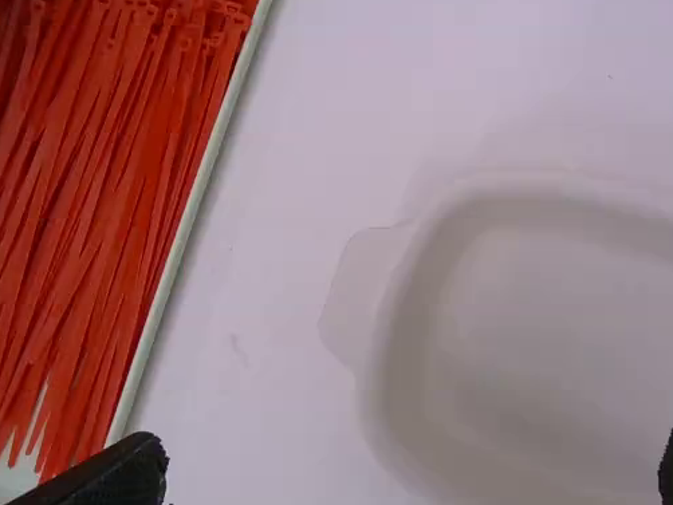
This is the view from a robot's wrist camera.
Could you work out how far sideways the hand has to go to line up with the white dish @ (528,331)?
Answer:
5.2 centimetres right
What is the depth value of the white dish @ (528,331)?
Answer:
roughly 24.4 centimetres
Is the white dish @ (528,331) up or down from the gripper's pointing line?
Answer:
down
